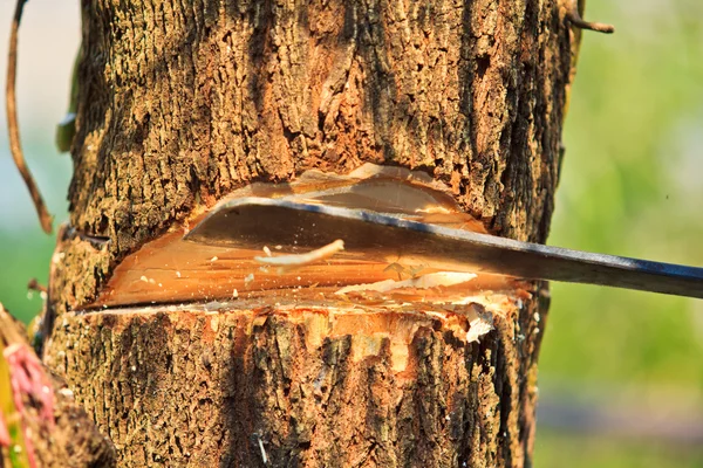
Prompt: Need depth of the point at (252, 363) from the camera. Measure in inches.
Response: about 22.0 inches

Prompt: I'm wondering how far the point at (173, 380) is from the wood shaving at (301, 257). Measure in inches.
Response: about 4.1 inches

Prompt: Say how far the point at (252, 363) is from the point at (355, 322). Measure in inches.
Response: about 2.1 inches

Prompt: Report the depth value at the point at (439, 68). Measure in inches.
Response: about 22.3 inches

